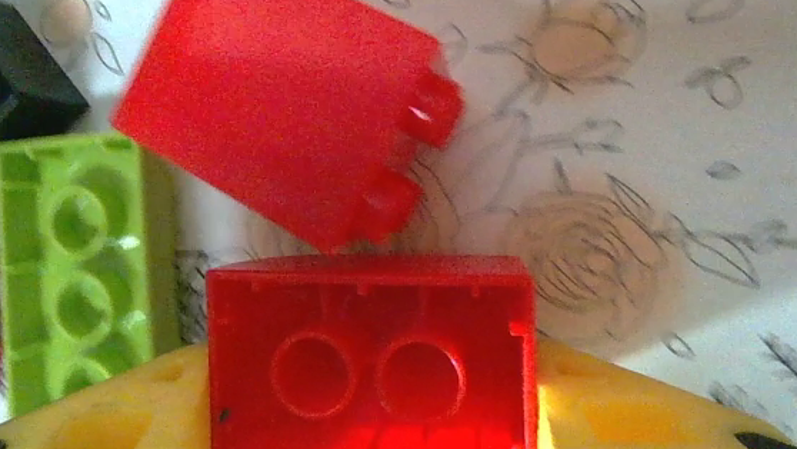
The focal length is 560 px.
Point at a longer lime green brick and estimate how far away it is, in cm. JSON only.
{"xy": [86, 200], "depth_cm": 10.7}
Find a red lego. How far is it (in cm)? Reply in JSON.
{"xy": [377, 375], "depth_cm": 7.1}
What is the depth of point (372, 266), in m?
0.081
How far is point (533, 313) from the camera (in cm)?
6.9
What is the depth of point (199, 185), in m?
0.112
